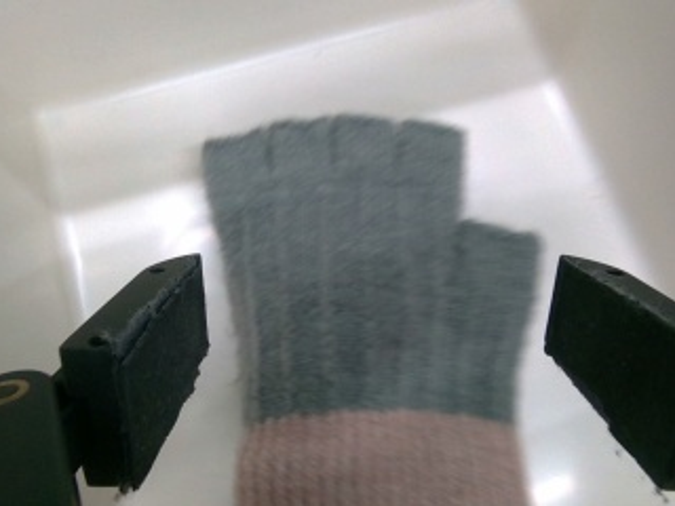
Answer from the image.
In three-dimensional space, how far apart are the white bin floor seen at 568,138 and pixel 635,119? Answer: roughly 0.031 m
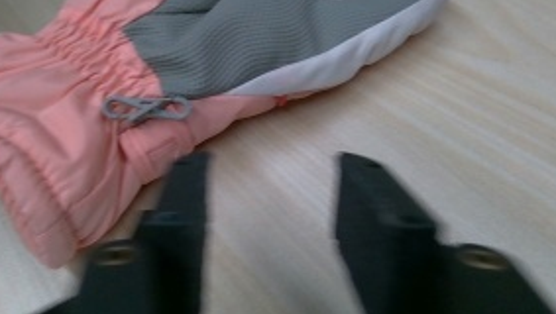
In three-dimensional space, how far apart are the glove seen at 209,46 and pixel 498,101? Answer: roughly 0.110 m
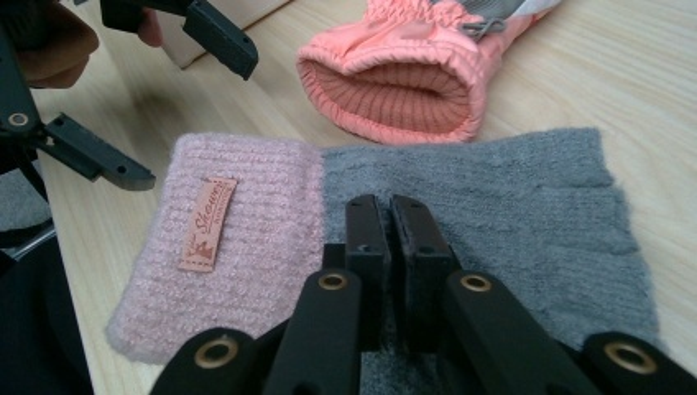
In three-dimensional space, how far apart are pixel 127,311 and the fuzzy pink-and-grey knit glove seen at 490,213? Answer: roughly 0.130 m
